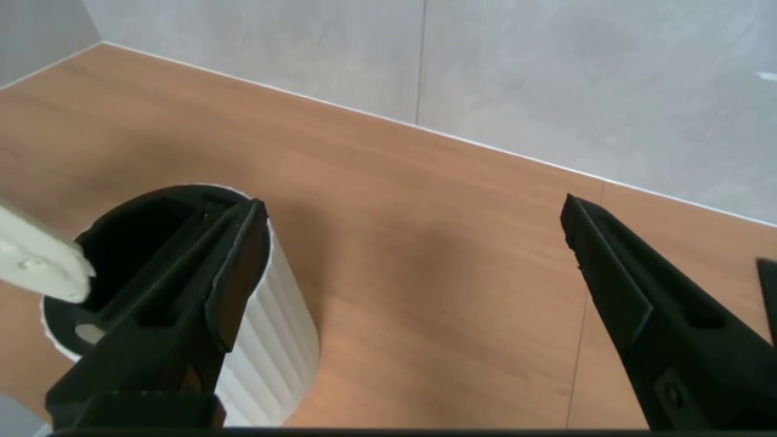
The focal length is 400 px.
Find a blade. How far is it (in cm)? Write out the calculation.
Pixel: (43, 261)
Edges: (23, 287), (51, 236)
Span in the image = sqrt((51 - 23)^2 + (287 - 236)^2) = 58 px
Actual span ≈ 3.3 cm
Depth = focal length * actual span / span in the image = 400 * 3.3 / 58 = 22.8 cm
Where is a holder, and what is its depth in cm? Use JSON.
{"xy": [272, 334], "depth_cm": 30.6}
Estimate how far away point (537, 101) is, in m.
0.57
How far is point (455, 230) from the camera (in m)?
0.57
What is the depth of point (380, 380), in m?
0.43
